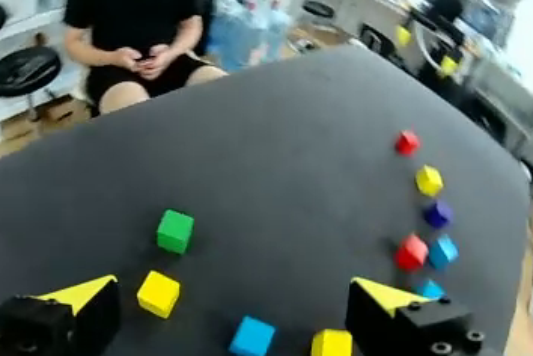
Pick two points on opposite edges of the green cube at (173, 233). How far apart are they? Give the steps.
Physical size ≈ 4.0 cm
Edges: (168, 249), (180, 213)
Size in pixels = √((180 - 168)² + (249 - 213)²) = 38 px
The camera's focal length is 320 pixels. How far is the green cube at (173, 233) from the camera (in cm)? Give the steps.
Depth = focal length · physical size / size in pixels = 320 · 4.0 / 38 = 33.7 cm
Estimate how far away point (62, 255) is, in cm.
29.5
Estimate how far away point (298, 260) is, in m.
0.346
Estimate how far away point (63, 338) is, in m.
0.064
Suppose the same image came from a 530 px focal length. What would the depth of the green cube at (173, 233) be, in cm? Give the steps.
Depth = focal length · physical size / size in pixels = 530 · 4.0 / 38 = 55.8 cm
